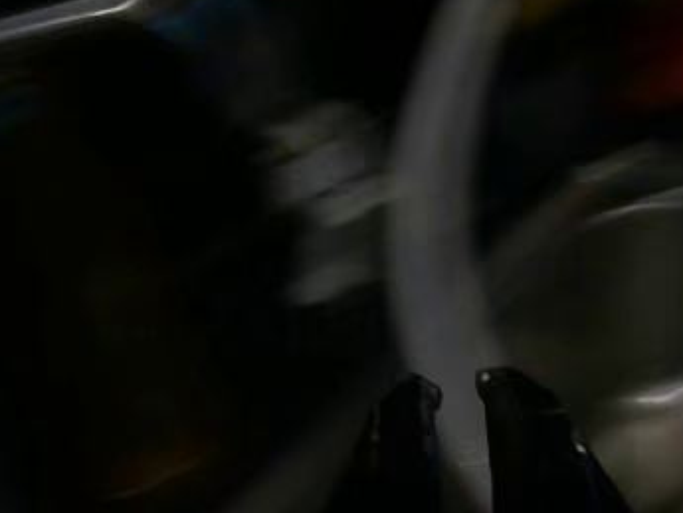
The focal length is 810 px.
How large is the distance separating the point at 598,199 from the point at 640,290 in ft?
0.245

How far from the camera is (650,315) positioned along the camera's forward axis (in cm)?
59.2

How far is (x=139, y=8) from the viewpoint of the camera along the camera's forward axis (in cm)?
20.3

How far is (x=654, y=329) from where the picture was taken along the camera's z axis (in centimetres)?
59.7

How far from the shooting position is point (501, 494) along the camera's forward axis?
8.0cm

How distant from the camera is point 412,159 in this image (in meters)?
0.331

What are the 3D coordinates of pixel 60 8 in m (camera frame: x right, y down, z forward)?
(-0.068, -0.060, 0.203)

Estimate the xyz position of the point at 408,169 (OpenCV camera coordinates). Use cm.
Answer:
(2.8, -3.6, 33.1)

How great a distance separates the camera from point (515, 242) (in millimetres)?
544

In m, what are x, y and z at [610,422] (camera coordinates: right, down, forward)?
(0.213, 0.132, 0.618)

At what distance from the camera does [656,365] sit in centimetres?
61.2

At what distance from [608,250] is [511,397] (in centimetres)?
51.2

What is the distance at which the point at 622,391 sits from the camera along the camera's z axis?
61.9 cm

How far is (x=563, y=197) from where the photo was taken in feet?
1.918
